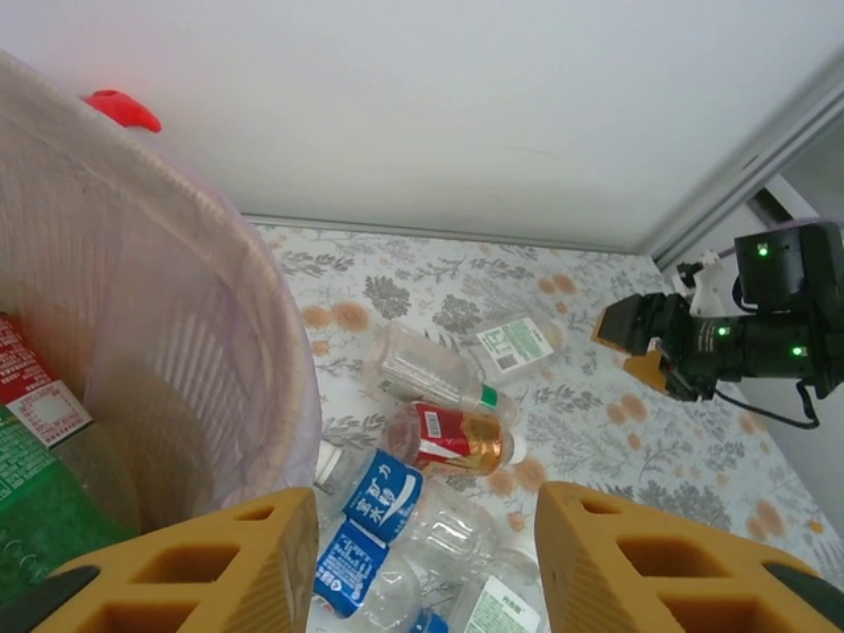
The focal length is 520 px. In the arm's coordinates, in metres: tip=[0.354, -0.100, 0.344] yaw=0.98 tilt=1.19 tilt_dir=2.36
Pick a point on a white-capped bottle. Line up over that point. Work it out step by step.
White-capped bottle: pixel (441, 530)
Going straight down, the gripper lands: below the picture
Gap right in the picture ≈ 0.155 m
Gap up in the picture ≈ 0.108 m
Picture right, in the arm's axes = (cos(yaw), sin(yaw)) = (cos(0.98), sin(0.98)) = (0.557, 0.830)
Picture up, in the arm's axes = (-sin(yaw), cos(yaw)) = (-0.830, 0.557)
Move = gap right × picture right + gap up × picture up = 0.155 × (0.557, 0.830) + 0.108 × (-0.830, 0.557) = (-0.003, 0.189) m
Target = tip + move = (0.354, -0.100) + (-0.003, 0.189) = (0.351, 0.089) m
Length of the move = √((-0.003)² + 0.189²) = 0.189 m
Lined up already (within 0.02 m)? 0.189 ≥ 0.02, so no
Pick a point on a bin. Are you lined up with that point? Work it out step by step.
Bin: pixel (136, 264)
Going straight down, the gripper lands: below the picture
Gap right in the picture ≈ -0.082 m
Gap up in the picture ≈ 0.112 m
Picture right, in the arm's axes = (cos(yaw), sin(yaw)) = (cos(0.98), sin(0.98)) = (0.557, 0.830)
Picture up, in the arm's axes = (-sin(yaw), cos(yaw)) = (-0.830, 0.557)
Move = gap right × picture right + gap up × picture up = -0.082 × (0.557, 0.830) + 0.112 × (-0.830, 0.557) = (-0.139, -0.006) m
Target = tip + move = (0.354, -0.100) + (-0.139, -0.006) = (0.215, -0.106) m
Length of the move = √((-0.139)² + (-0.006)²) = 0.139 m
Lined up (within 0.02 m)? 0.139 ≥ 0.02, so no
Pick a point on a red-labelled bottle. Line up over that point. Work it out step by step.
Red-labelled bottle: pixel (441, 441)
Going straight down, the gripper lands: below the picture
Gap right in the picture ≈ 0.142 m
Gap up in the picture ≈ 0.171 m
Picture right, in the arm's axes = (cos(yaw), sin(yaw)) = (cos(0.98), sin(0.98)) = (0.557, 0.830)
Picture up, in the arm's axes = (-sin(yaw), cos(yaw)) = (-0.830, 0.557)
Move = gap right × picture right + gap up × picture up = 0.142 × (0.557, 0.830) + 0.171 × (-0.830, 0.557) = (-0.063, 0.213) m
Target = tip + move = (0.354, -0.100) + (-0.063, 0.213) = (0.291, 0.113) m
Length of the move = √((-0.063)² + 0.213²) = 0.222 m
Lined up already (within 0.02 m)? 0.222 ≥ 0.02, so no
